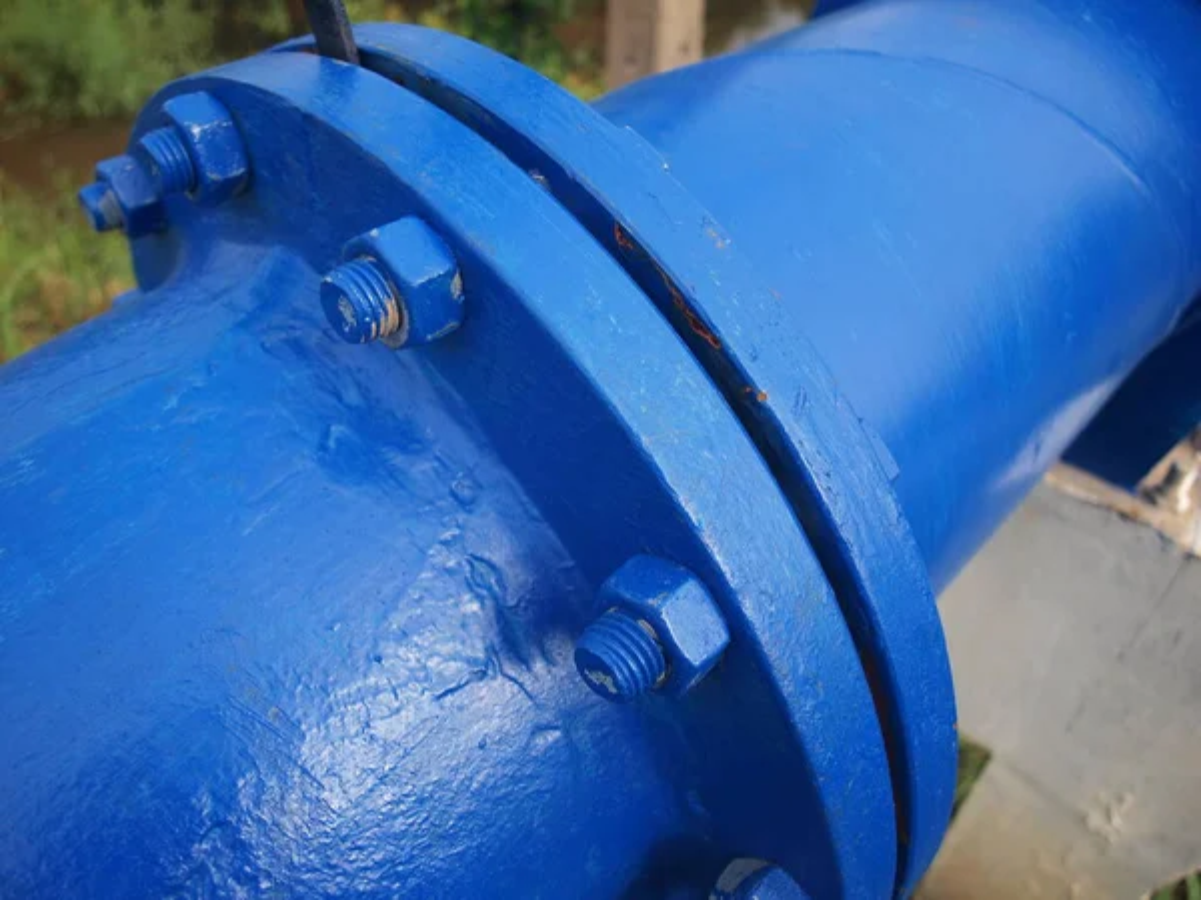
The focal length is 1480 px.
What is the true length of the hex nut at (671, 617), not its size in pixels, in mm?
33
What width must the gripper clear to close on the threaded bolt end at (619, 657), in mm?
21
